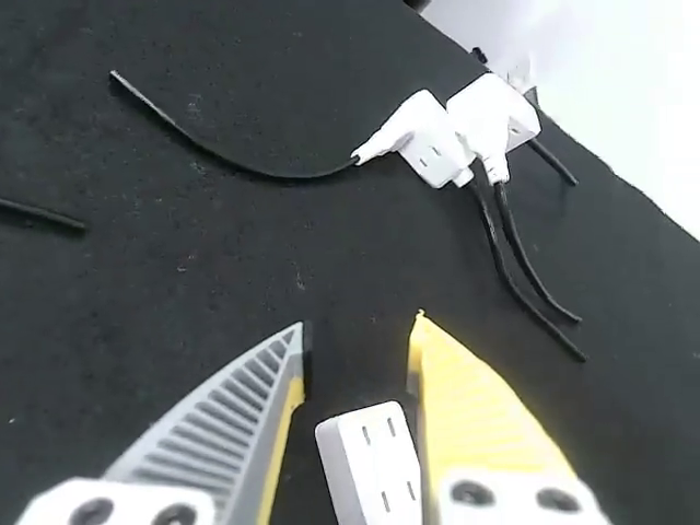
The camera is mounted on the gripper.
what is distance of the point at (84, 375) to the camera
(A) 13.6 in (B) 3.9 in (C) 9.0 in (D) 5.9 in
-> (D)
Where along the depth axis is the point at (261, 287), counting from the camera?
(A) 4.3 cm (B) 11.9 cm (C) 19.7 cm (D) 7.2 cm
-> (C)
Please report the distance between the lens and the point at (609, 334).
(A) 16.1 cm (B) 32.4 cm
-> (B)
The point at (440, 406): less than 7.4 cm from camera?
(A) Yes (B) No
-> (B)
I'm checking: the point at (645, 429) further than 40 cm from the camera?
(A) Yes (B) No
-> (B)
